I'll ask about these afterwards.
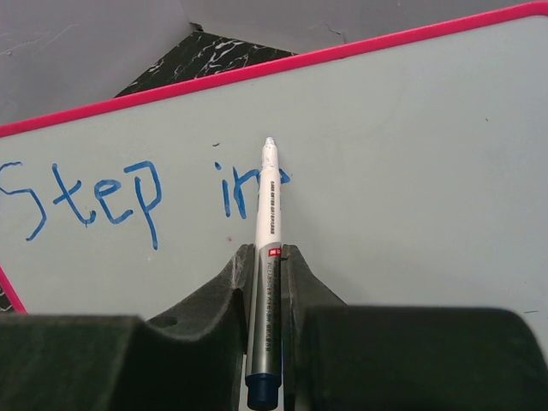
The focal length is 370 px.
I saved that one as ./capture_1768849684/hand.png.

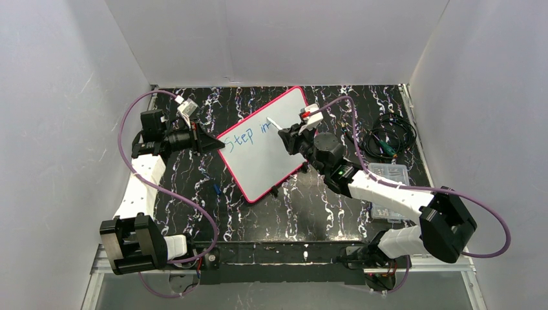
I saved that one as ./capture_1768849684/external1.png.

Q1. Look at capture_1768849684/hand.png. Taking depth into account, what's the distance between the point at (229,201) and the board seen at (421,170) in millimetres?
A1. Approx. 105 millimetres

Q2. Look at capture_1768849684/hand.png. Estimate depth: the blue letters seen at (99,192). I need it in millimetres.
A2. Approx. 214 millimetres

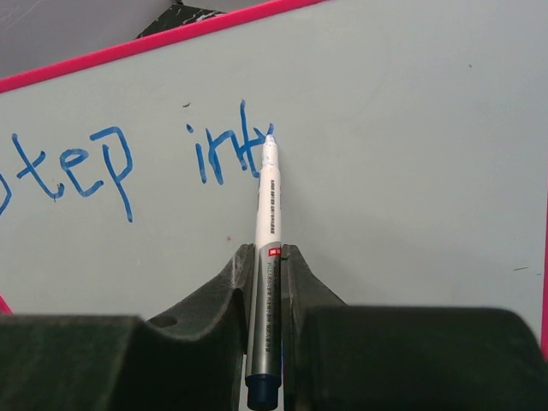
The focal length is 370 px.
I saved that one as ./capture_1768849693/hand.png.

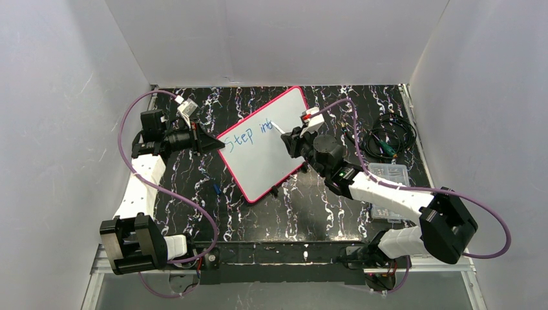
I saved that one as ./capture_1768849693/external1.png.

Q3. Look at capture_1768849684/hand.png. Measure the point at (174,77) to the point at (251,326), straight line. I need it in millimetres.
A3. Approx. 645 millimetres

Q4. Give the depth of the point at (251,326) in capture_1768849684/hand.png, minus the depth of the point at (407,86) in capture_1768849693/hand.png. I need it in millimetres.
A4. -67 millimetres

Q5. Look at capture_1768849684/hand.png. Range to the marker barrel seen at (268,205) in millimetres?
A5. Approx. 151 millimetres

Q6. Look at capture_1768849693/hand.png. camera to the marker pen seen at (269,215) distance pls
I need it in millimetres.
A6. Approx. 148 millimetres

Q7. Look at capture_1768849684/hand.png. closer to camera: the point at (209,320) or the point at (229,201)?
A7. The point at (209,320)

